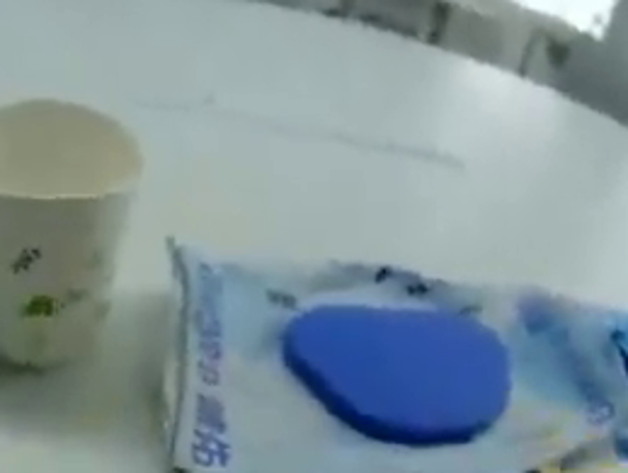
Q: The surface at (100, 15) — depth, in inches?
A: Around 23.5 in
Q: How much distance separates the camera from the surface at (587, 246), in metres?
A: Around 0.417 m
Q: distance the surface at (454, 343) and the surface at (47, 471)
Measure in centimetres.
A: Around 18.1 cm
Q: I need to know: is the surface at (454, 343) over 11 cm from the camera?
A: Yes
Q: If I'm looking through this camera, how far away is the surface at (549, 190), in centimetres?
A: Around 49.5 cm
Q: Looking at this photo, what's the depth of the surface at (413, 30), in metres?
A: Around 2.983 m
